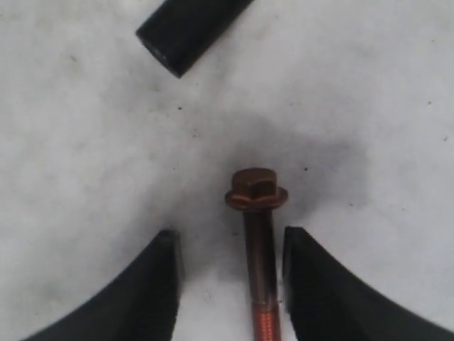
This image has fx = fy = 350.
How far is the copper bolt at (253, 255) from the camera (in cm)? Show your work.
Physical span ≈ 5.1 cm
Edges: (251, 307), (257, 167)
Span in pixels = √((257 − 251)² + (307 − 167)²) = 140 px
Depth = focal length × physical span / span in pixels = 350 × 5.1 / 140 = 12.7 cm
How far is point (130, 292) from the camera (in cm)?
7.8
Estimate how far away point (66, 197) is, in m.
0.113
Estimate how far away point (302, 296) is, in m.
0.095
